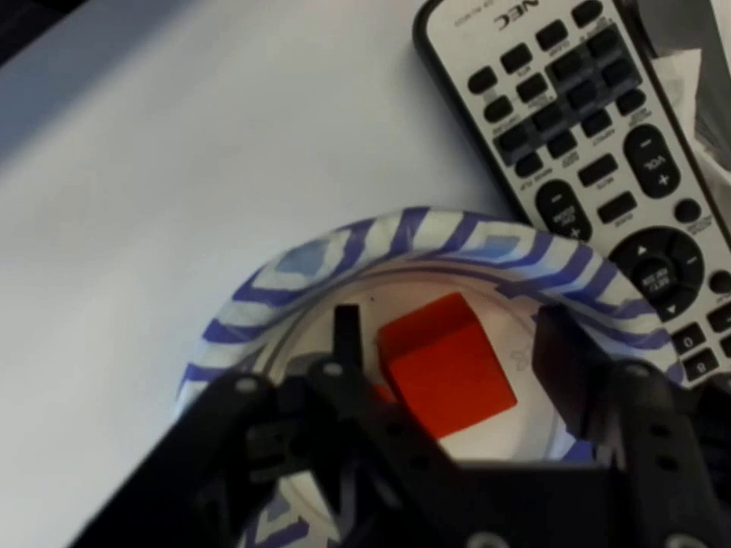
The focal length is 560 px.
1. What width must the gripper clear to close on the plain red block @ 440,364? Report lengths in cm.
3.2 centimetres.
